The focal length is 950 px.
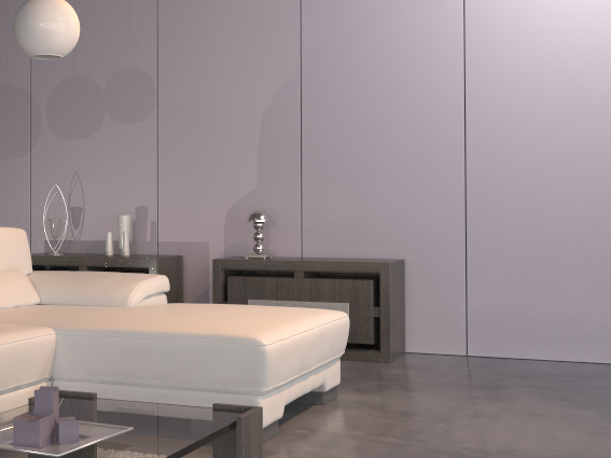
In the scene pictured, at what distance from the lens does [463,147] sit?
5.59 m

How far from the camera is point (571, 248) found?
5.41 m

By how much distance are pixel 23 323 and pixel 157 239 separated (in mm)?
2497

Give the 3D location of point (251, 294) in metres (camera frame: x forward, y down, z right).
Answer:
(5.58, 0.38, -0.32)

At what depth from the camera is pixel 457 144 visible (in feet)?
18.4

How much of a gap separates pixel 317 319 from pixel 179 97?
265 cm

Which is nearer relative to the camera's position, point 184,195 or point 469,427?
point 469,427

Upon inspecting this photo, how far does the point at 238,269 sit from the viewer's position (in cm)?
563

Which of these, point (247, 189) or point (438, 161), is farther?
point (247, 189)

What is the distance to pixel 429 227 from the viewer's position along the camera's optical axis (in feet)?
18.6

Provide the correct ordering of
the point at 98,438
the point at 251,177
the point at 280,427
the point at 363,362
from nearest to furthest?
the point at 98,438 < the point at 280,427 < the point at 363,362 < the point at 251,177

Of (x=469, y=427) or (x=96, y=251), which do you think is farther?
(x=96, y=251)

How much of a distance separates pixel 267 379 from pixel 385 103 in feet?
8.87

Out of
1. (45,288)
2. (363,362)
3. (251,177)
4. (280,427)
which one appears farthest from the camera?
(251,177)

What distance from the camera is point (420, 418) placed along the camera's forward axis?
12.9 feet

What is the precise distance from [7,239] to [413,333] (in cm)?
246

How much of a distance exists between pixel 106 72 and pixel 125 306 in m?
2.55

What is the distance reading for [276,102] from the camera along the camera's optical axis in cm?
595

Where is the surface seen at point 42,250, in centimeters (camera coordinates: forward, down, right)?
(653, 15, -183)

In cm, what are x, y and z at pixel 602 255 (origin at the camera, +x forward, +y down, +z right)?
(536, 14, 162)

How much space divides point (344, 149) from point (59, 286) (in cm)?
210

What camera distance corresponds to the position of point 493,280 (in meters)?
5.55

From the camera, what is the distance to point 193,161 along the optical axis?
6144 mm
